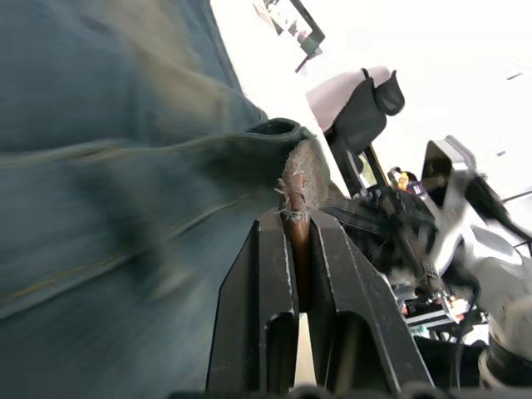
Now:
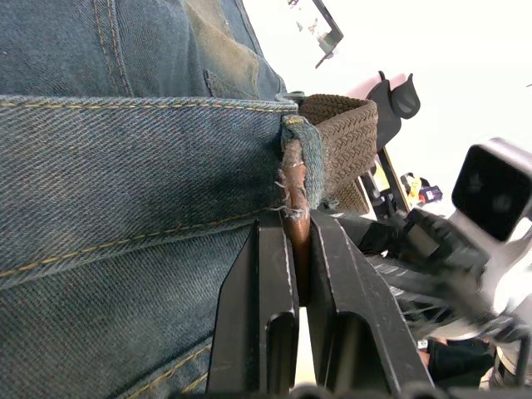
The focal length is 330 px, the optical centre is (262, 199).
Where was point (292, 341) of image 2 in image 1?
on the gripper
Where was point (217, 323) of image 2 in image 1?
on the gripper
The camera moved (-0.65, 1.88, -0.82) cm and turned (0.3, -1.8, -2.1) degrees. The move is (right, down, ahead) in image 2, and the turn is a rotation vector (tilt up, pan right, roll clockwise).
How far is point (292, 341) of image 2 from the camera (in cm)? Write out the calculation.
In image 1: it moves with the camera, so can't triangulate
Depth ~ 6.4 cm
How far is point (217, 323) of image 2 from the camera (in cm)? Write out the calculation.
In image 1: it moves with the camera, so can't triangulate
Depth ~ 6.0 cm
